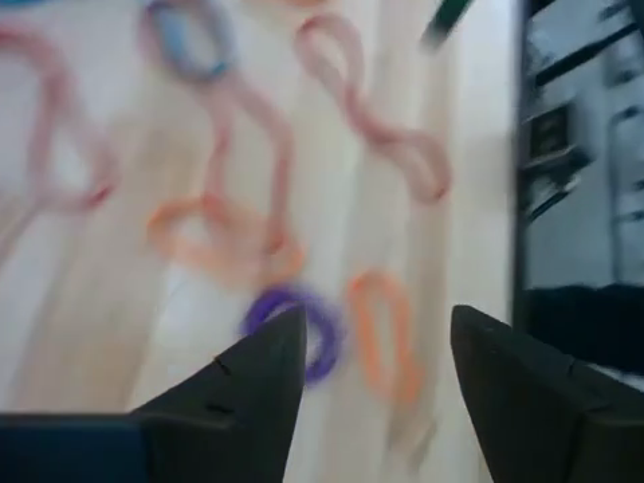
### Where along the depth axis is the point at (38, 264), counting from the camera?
18.2 cm

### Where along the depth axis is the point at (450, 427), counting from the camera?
26.3 cm

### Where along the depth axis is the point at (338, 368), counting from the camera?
23.6 cm

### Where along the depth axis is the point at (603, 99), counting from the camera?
216.3 cm

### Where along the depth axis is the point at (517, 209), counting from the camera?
33.2 cm

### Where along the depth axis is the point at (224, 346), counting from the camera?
21.0 cm

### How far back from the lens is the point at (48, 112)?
19.5 cm

